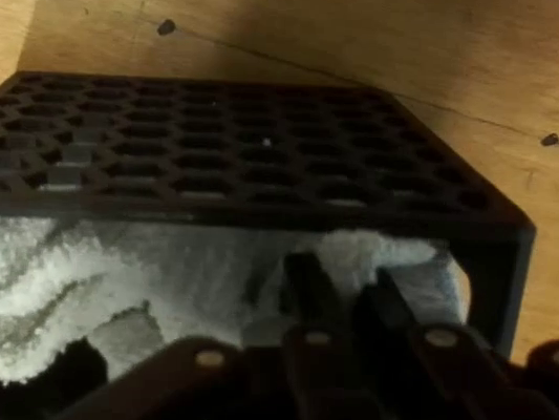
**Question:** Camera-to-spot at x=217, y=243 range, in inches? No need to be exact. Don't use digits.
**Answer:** seven inches

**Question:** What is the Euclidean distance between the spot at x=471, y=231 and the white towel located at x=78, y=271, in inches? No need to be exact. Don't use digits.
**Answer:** three inches

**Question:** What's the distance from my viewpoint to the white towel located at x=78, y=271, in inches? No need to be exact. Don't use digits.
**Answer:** seven inches

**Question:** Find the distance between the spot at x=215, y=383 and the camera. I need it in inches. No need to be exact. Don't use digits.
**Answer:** five inches

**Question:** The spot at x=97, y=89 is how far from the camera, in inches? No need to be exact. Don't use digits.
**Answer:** ten inches

